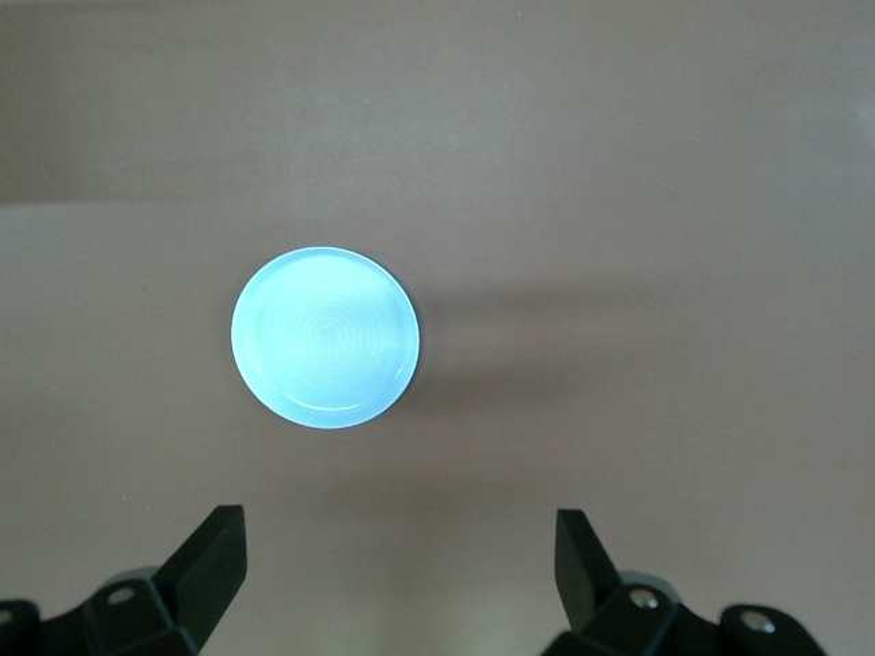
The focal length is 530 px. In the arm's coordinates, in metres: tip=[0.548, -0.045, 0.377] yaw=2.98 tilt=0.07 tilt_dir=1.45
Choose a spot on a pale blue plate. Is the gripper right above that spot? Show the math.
Pale blue plate: pixel (323, 324)
Going straight down, the gripper lands at: (425, 318)
Offset right in the image ≈ -0.103 m
Offset up in the image ≈ -0.005 m
Image right, in the arm's axes = (cos(yaw), sin(yaw)) = (cos(2.98), sin(2.98)) = (-0.987, 0.161)
Image up, in the arm's axes = (-sin(yaw), cos(yaw)) = (-0.161, -0.987)
Move = offset right × image right + offset up × image up = -0.103 × (-0.987, 0.161) + (-0.005) × (-0.161, -0.987) = (0.102, -0.012) m
New position = tip + move = (0.548, -0.045) + (0.102, -0.012) = (0.650, -0.057) m
Length of the move = √(0.102² + (-0.012)²) = 0.103 m
Lined up (within 0.02 m)? 0.103 ≥ 0.02, so no
